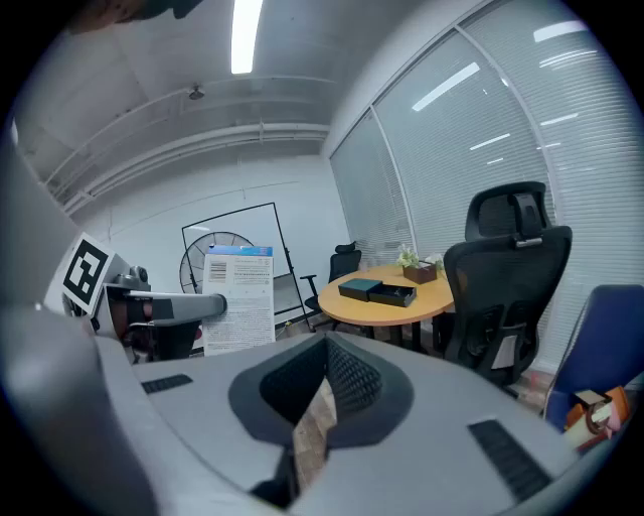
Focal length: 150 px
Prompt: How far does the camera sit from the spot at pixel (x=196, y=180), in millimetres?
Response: That's 1742 millimetres.

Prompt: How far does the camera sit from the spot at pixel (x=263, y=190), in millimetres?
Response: That's 2033 millimetres.

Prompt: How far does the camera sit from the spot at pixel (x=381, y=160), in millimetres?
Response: That's 1318 millimetres.

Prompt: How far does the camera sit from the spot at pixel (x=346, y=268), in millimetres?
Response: That's 1983 millimetres.

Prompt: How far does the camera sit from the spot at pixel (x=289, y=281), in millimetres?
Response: That's 2074 millimetres.

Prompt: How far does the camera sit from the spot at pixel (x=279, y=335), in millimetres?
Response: That's 1891 millimetres.

